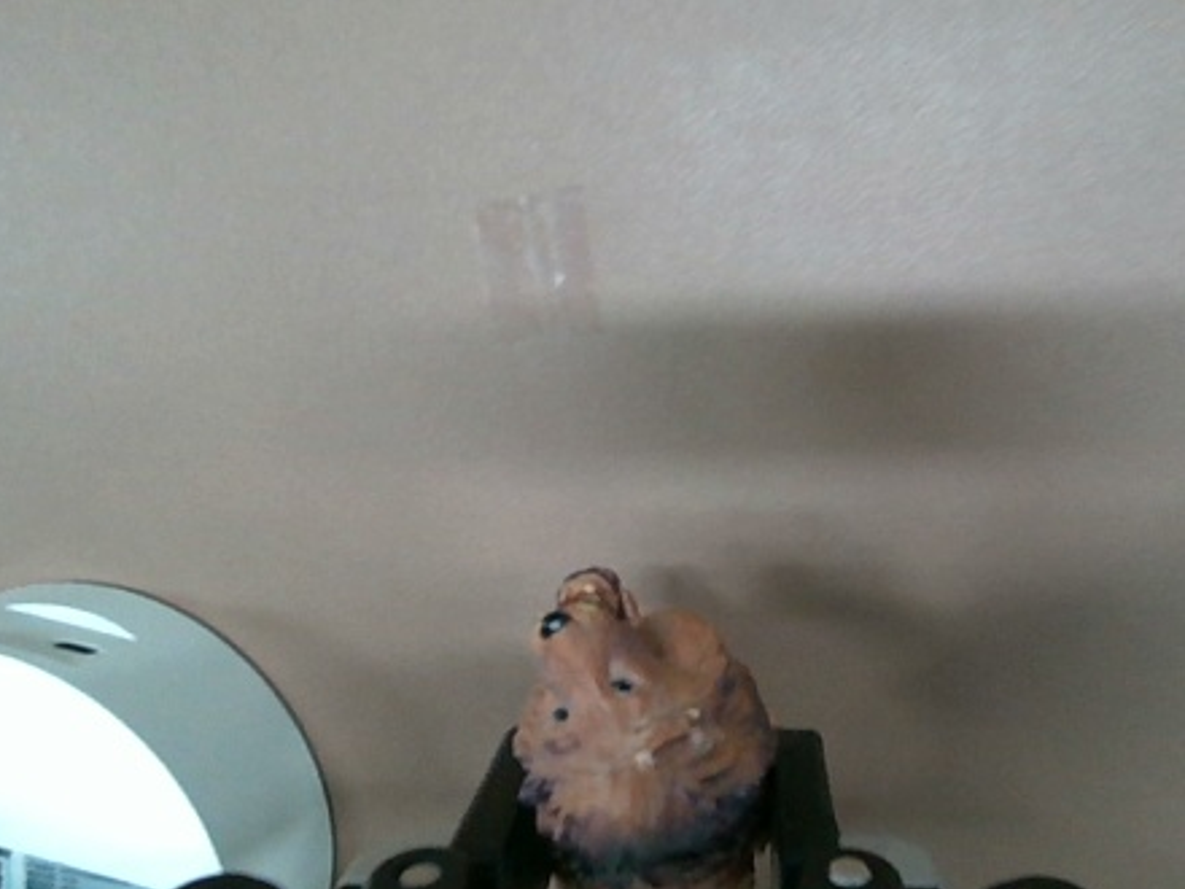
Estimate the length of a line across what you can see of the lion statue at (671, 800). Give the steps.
True size ≈ 3.1 cm
Edge pixels: (521, 800), (760, 800)
Apparent size = 760 - 521 = 239 px
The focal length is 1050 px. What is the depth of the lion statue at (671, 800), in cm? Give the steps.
Distance from the camera = focal length × true size / apparent size = 1050 × 3.1 / 239 = 13.6 cm
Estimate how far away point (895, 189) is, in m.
0.195
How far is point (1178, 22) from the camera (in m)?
0.184
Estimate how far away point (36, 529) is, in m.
0.233
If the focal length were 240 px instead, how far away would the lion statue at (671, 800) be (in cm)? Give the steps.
Distance from the camera = focal length × true size / apparent size = 240 × 3.1 / 239 = 3.1 cm
